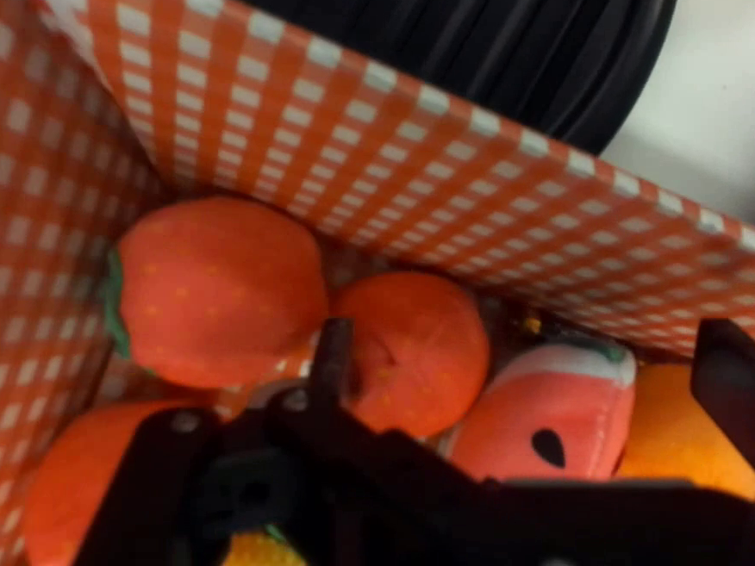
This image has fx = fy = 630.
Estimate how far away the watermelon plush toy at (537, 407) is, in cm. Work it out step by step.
Physical size ≈ 4.5 cm
Edge pixels: (471, 407), (633, 407)
Size in pixels = 633 - 471 = 162 px
Depth = focal length · physical size / size in pixels = 630 · 4.5 / 162 = 17.5 cm
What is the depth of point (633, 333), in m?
0.21
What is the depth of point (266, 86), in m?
0.13
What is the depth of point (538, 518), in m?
0.08
